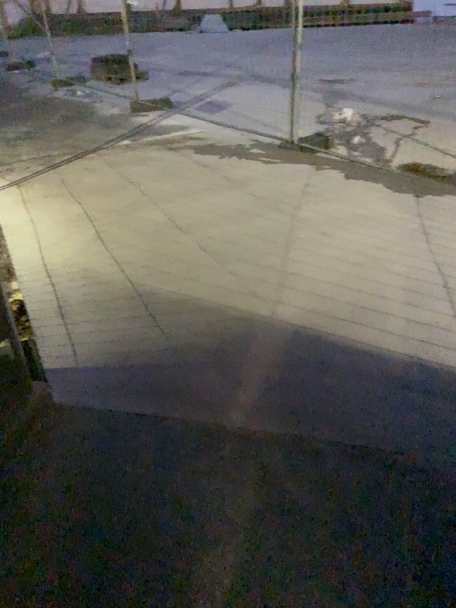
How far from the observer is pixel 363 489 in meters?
1.63

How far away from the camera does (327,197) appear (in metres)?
4.26

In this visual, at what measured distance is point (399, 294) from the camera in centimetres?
279

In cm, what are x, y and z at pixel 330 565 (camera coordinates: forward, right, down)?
(142, 29, 76)

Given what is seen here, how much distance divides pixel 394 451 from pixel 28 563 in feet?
4.02

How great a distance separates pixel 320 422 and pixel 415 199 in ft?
9.37

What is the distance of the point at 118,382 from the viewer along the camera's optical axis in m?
2.18

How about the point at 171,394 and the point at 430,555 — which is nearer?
the point at 430,555

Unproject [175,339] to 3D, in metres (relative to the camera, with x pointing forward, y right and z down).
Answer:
(2.48, -0.25, 0.21)

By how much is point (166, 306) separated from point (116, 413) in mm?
889

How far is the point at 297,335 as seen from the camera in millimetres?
2467

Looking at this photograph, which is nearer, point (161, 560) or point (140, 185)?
point (161, 560)

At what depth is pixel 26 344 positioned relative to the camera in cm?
216

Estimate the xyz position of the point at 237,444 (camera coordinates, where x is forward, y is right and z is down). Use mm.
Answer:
(1838, 38, 536)

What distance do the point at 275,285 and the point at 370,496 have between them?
1.53m

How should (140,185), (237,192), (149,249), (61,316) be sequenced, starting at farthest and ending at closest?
(140,185) → (237,192) → (149,249) → (61,316)

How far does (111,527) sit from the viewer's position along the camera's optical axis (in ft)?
5.11

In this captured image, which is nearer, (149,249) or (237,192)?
(149,249)

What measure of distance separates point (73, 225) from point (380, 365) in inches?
110

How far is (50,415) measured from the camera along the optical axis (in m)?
2.01

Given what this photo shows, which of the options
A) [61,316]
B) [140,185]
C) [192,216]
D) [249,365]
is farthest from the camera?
[140,185]

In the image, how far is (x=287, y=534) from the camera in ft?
4.95

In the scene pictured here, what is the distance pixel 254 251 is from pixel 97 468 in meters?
1.97
